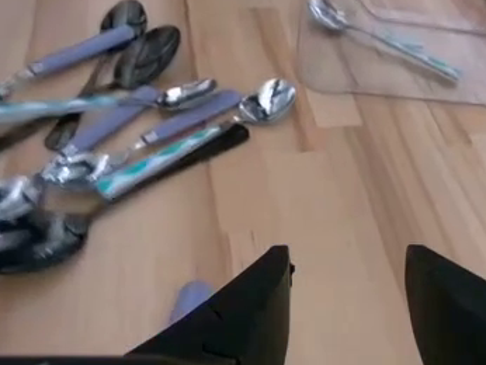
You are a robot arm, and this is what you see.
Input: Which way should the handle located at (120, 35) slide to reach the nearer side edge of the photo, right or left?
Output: left
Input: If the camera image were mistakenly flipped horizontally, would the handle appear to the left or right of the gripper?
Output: right
